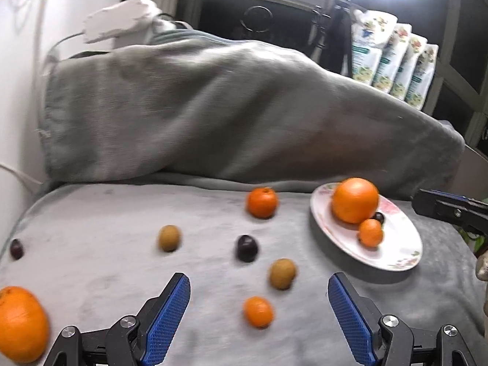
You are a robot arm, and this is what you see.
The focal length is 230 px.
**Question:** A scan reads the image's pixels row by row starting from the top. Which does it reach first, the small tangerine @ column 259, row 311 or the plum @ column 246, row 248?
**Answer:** the plum

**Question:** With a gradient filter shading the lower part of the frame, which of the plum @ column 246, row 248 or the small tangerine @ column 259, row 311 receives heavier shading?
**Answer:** the small tangerine

